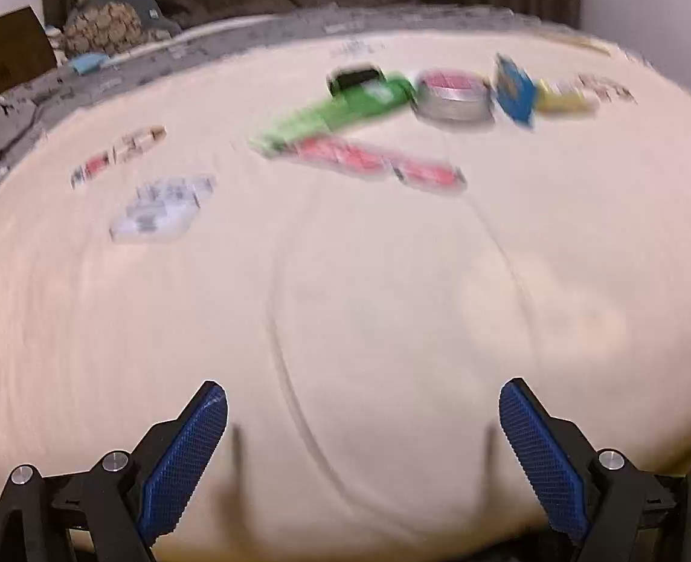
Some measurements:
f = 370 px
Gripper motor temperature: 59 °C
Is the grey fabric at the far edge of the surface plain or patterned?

The grey fabric is patterned.

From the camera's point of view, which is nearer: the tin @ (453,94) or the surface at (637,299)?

Of the tin @ (453,94) and the surface at (637,299), nearest the camera position is the surface at (637,299).

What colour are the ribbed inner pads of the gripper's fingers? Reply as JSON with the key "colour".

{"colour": "blue"}

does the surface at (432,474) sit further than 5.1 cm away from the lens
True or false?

True

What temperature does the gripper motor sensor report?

The gripper motor is at 59 °C.

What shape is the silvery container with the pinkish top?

It is round, like a short cylinder.

